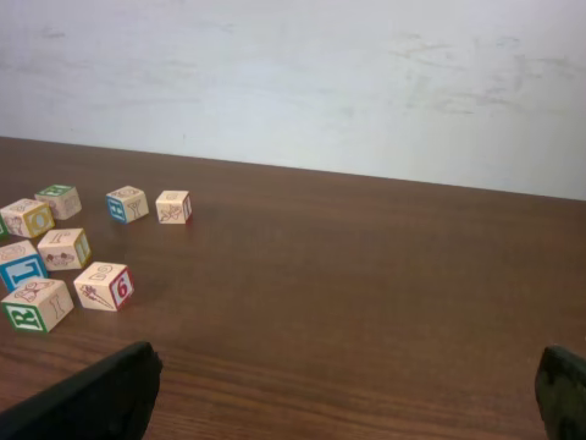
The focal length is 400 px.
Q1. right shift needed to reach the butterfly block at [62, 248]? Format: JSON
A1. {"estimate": false}

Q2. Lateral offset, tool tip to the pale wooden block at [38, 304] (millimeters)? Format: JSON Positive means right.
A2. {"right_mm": -237}

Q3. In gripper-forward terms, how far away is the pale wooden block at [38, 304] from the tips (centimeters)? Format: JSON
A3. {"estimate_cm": 17.2}

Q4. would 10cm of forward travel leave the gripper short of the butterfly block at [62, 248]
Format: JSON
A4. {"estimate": true}

